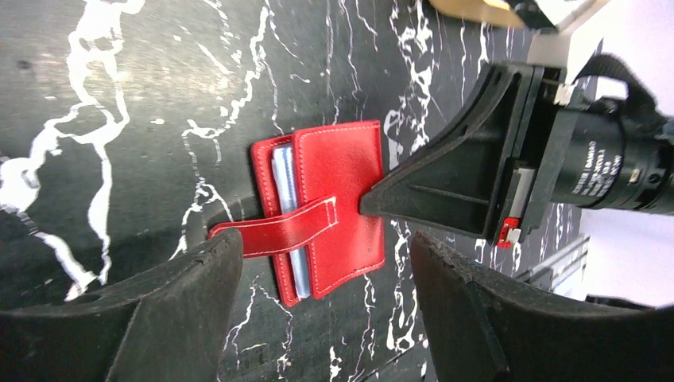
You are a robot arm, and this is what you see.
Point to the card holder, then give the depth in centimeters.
(337, 211), 22 cm
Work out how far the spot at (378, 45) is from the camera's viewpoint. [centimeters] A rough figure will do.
24
